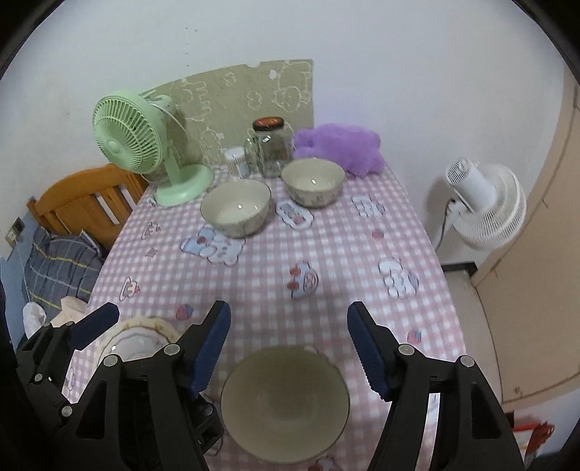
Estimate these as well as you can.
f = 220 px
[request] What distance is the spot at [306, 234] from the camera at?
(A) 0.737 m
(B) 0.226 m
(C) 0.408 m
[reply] (C)
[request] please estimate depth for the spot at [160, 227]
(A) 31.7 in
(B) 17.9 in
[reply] (B)
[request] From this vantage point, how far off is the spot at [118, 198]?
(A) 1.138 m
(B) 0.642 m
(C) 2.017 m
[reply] (B)
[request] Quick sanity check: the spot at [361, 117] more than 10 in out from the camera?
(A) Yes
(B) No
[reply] (A)
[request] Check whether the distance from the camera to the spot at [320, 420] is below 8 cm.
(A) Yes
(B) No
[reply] (B)
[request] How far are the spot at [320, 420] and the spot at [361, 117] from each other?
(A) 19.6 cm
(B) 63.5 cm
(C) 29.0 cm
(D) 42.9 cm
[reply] (B)
